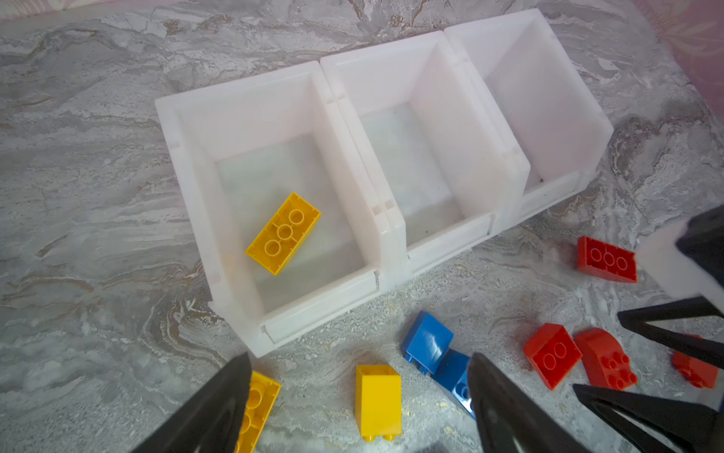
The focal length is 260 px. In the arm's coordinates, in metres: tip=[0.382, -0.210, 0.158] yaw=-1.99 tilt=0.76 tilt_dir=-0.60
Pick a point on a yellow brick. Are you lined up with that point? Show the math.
Yellow brick: pixel (283, 234)
Spot straight below the gripper: (329, 328)
Error right in the image ~ -0.044 m
Error up in the image ~ 0.074 m
Image right, in the arm's axes = (cos(yaw), sin(yaw)) = (cos(-1.99), sin(-1.99)) = (-0.407, -0.913)
Image up, in the arm's axes = (-sin(yaw), cos(yaw)) = (0.913, -0.407)
Move = error right * image right + error up * image up = -0.044 * (-0.407, -0.913) + 0.074 * (0.913, -0.407) = (0.085, 0.010) m
New position = tip + move = (0.382, -0.210) + (0.085, 0.010) = (0.467, -0.200) m
Distance to move = sqrt(0.085**2 + 0.010**2) = 0.086 m
Lined up (within 0.02 m)? 0.086 >= 0.02, so no
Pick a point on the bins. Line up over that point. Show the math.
Bins: pixel (234, 83)
Spot straight below the gripper: (329, 328)
Error right in the image ~ -0.080 m
Error up in the image ~ 0.165 m
Image right, in the arm's axes = (cos(yaw), sin(yaw)) = (cos(-1.99), sin(-1.99)) = (-0.407, -0.913)
Image up, in the arm's axes = (-sin(yaw), cos(yaw)) = (0.913, -0.407)
Move = error right * image right + error up * image up = -0.080 * (-0.407, -0.913) + 0.165 * (0.913, -0.407) = (0.183, 0.006) m
New position = tip + move = (0.382, -0.210) + (0.183, 0.006) = (0.565, -0.204) m
Distance to move = sqrt(0.183**2 + 0.006**2) = 0.183 m
Already lined up (within 0.02 m)? 0.183 >= 0.02, so no
